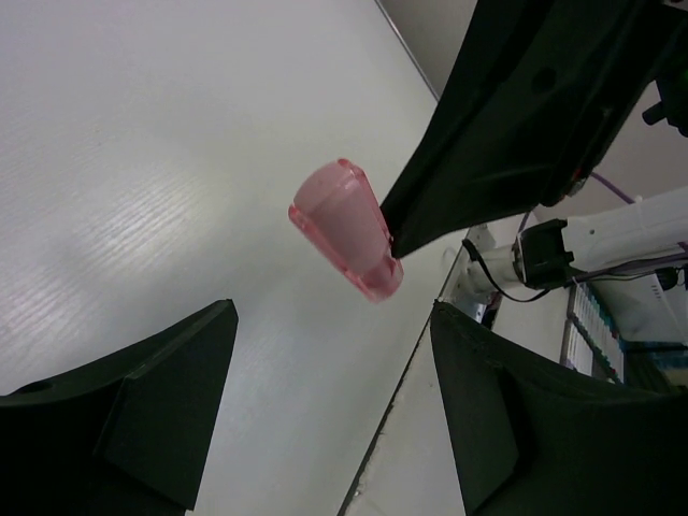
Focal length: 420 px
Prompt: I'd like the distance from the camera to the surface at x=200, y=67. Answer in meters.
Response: 0.420 m

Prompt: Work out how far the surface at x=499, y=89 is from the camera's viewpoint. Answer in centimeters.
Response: 15.0 cm

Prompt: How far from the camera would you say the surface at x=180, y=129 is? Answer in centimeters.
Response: 38.9 cm

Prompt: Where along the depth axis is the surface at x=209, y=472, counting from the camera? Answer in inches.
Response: 13.1 in

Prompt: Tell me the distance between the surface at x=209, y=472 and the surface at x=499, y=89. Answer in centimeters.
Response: 33.8 cm

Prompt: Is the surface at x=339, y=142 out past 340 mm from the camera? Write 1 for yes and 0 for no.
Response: 1

